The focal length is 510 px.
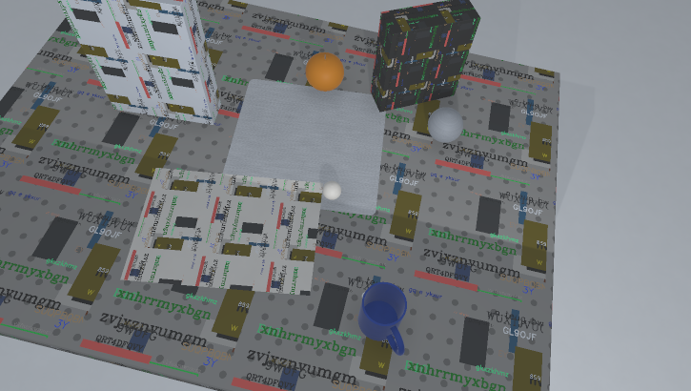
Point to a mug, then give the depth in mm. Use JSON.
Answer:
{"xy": [384, 311], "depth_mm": 808}

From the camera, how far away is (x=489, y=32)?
7.352 ft

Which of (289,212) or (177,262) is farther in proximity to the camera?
(289,212)

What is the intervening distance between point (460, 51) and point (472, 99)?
13.8cm

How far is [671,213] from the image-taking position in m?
1.82

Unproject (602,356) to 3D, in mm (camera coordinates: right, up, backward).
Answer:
(791, -494, -1553)

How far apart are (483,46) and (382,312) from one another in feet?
5.60

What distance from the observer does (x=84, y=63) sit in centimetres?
103.5

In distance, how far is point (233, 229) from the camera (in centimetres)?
87.0

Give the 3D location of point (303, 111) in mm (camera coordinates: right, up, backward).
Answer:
(-82, 165, -1003)

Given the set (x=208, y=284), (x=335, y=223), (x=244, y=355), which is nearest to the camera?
(x=244, y=355)

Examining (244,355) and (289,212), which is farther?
(289,212)

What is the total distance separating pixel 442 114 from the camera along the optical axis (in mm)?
934

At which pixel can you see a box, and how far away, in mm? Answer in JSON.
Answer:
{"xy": [422, 52], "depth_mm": 899}

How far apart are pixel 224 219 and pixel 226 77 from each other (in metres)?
0.32

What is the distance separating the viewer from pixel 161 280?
82.0 cm

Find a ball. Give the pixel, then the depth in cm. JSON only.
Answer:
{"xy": [445, 125], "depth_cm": 92.9}

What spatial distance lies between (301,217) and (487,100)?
46.2 cm

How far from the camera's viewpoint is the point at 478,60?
1.10 meters

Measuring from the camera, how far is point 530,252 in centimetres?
87.5
